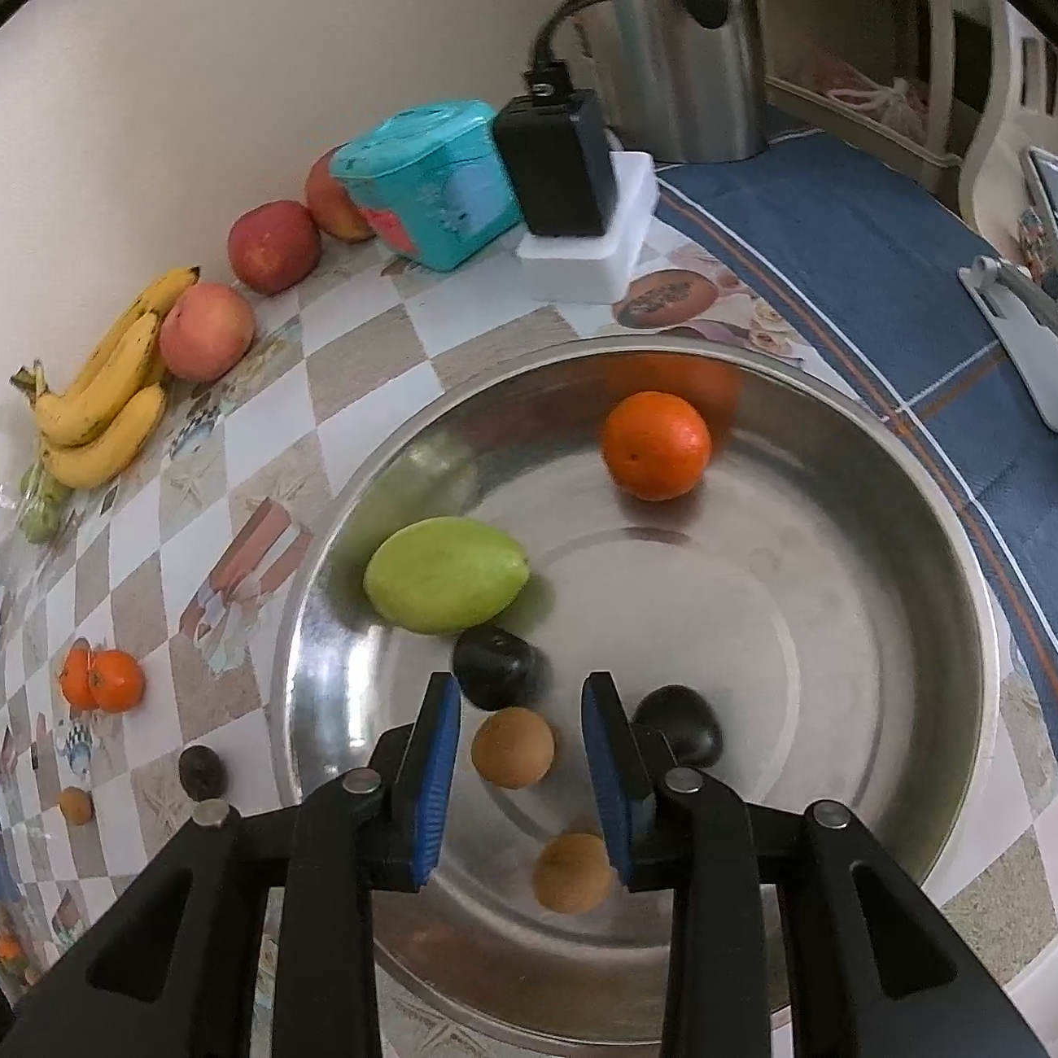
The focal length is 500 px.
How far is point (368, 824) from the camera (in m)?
0.072
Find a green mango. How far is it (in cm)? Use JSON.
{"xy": [443, 574], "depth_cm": 15.2}
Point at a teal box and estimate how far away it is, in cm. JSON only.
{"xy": [426, 177], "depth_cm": 19.3}
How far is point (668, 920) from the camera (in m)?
0.125
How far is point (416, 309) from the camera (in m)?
0.248
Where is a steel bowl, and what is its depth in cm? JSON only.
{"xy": [814, 589], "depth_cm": 14.6}
